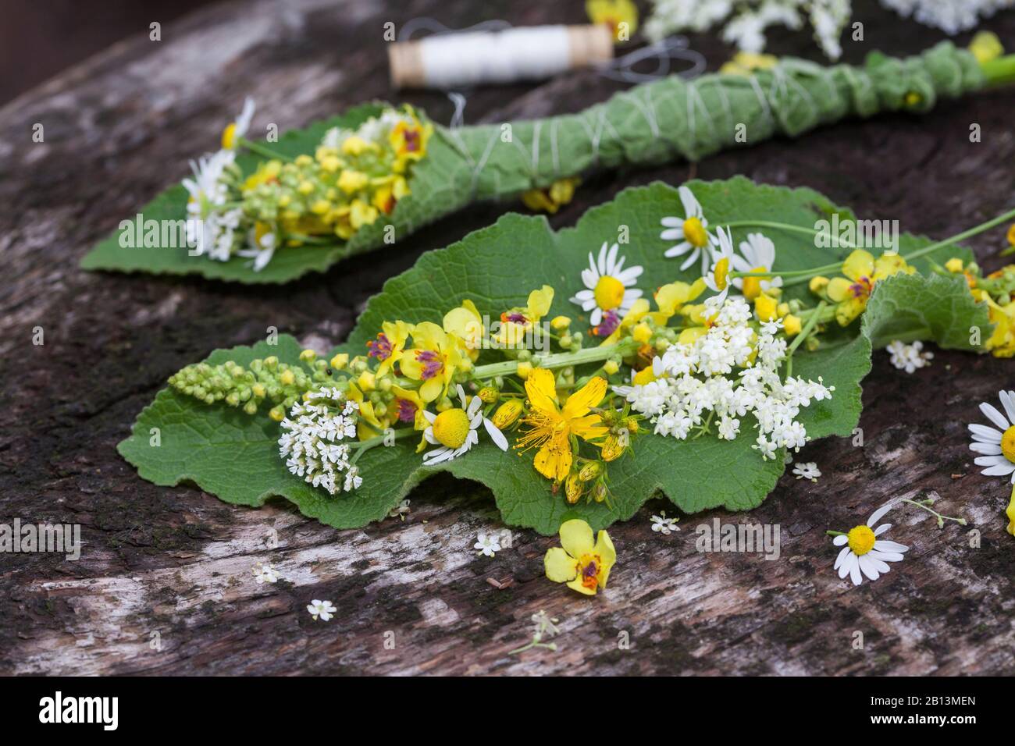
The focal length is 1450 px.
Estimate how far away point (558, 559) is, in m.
0.346
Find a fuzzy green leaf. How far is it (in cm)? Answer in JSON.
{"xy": [503, 287], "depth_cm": 38.2}
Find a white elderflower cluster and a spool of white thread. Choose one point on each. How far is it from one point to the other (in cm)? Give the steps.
White elderflower cluster: at (728, 387), depth ≈ 35.2 cm
Spool of white thread: at (497, 55), depth ≈ 50.0 cm
Gap in the image plane ≈ 12.6 cm
Depth gap = 50.0 − 35.2 = 14.8 cm
Straight-line distance = √(gap in the image plane² + depth gap²) = √(12.6² + 14.8²) = 19.4 cm
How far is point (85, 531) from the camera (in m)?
0.361
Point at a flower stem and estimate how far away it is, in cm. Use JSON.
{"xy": [559, 360], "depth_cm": 36.3}
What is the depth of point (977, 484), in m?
0.366
